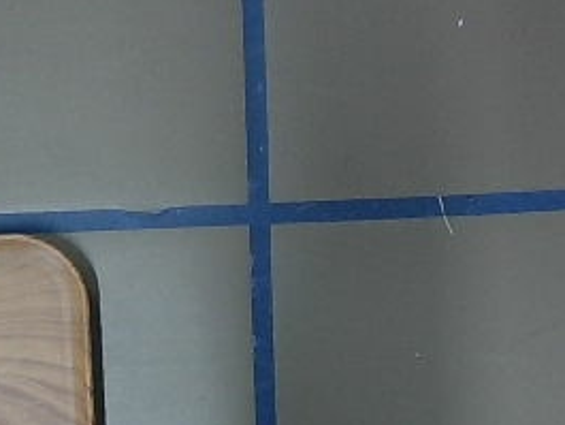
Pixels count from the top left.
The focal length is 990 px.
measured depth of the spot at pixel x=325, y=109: 465 mm
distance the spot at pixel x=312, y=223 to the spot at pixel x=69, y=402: 143 mm
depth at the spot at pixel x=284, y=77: 464 mm
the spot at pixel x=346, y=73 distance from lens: 465 mm
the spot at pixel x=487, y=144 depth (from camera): 471 mm
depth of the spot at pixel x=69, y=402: 458 mm
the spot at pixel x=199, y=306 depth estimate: 464 mm
